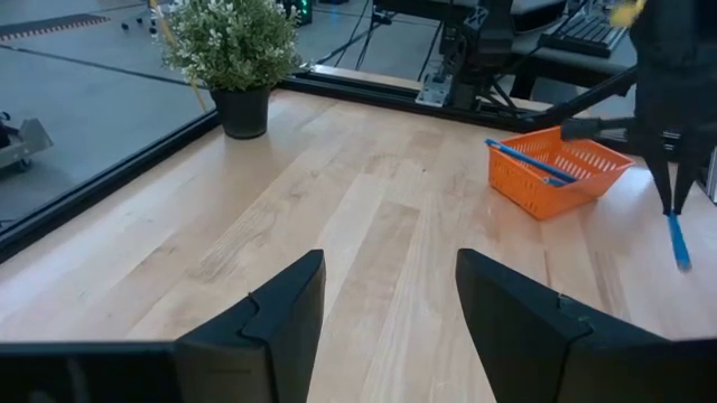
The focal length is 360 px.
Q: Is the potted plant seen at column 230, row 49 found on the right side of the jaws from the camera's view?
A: no
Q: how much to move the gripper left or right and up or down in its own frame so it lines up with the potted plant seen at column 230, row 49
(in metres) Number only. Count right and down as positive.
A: (-0.168, -0.083)
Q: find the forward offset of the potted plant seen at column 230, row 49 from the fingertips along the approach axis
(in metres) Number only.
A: 0.372
